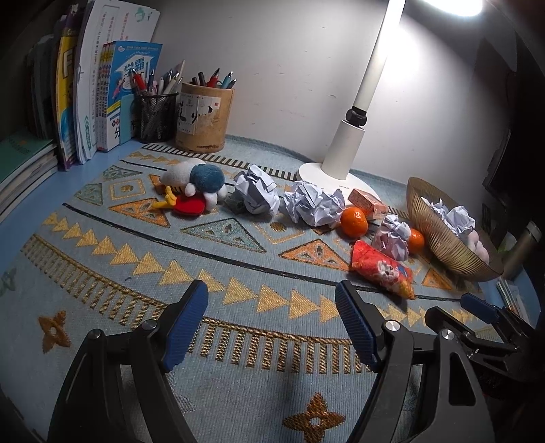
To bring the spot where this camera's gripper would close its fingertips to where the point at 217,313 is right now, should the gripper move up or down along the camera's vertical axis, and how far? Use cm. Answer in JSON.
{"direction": "down", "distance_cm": 2.9}

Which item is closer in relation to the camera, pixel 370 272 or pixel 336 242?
pixel 370 272

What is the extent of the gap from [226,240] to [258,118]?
0.946 feet

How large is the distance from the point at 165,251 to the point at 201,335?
0.084 meters

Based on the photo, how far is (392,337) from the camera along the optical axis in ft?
0.202

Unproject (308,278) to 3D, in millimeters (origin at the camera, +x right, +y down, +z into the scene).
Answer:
(35, 47, 189)

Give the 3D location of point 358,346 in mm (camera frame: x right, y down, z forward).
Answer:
(38, 51, 74)

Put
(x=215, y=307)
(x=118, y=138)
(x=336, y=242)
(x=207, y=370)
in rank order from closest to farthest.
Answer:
(x=207, y=370) < (x=215, y=307) < (x=336, y=242) < (x=118, y=138)

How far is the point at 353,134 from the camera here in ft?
0.974

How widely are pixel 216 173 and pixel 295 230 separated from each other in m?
0.110

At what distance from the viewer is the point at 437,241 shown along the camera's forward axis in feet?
0.743

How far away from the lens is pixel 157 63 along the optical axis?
0.959ft

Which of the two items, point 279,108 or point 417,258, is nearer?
point 417,258

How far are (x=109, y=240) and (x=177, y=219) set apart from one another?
7.7 centimetres

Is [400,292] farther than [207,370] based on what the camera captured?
Yes

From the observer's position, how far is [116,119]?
0.883ft

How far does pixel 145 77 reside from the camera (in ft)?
0.932

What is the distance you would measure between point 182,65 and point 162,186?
279 mm

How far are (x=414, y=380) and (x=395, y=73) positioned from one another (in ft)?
1.582

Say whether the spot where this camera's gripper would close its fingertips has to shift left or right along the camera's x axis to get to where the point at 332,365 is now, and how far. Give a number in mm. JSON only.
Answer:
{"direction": "right", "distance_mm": 47}

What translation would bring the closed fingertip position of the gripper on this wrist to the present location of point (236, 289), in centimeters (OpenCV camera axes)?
(-2.7, 1.5, 3.2)

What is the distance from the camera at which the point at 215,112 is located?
11.70 inches

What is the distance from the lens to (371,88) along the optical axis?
0.823 feet

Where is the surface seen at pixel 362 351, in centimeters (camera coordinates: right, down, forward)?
(3.8, 5.1, 6.9)

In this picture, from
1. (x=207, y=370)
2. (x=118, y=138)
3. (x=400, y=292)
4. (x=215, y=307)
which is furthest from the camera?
(x=118, y=138)

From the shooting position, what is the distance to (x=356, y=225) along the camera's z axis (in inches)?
9.29

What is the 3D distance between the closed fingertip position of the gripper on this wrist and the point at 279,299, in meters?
0.043
